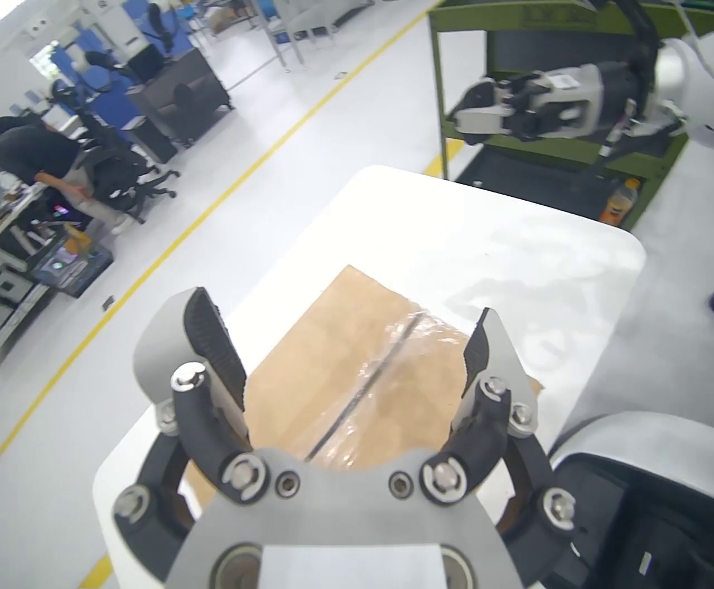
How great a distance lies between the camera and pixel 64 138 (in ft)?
6.40

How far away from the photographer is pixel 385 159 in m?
1.67

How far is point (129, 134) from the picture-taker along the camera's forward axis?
2748 millimetres

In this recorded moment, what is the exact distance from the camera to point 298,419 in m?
0.44

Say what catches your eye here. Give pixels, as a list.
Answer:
- green rack (501,73)

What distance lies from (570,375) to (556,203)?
930 mm

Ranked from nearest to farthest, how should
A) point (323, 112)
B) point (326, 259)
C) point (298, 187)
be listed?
1. point (326, 259)
2. point (298, 187)
3. point (323, 112)

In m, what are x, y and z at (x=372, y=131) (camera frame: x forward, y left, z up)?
(1.877, -0.183, 1.191)

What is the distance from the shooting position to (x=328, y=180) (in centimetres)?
176.9

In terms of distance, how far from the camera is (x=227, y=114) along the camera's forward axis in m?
3.04

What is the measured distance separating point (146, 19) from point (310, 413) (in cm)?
426.3

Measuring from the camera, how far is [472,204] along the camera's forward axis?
0.53 m

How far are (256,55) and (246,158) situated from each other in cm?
288.5

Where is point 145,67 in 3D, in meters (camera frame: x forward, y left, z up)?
(2.454, 2.035, 2.324)

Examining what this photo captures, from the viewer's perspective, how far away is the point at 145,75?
8.137 ft

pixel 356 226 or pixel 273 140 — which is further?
pixel 273 140

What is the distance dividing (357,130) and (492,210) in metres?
1.81

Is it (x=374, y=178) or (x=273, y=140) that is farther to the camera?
(x=273, y=140)
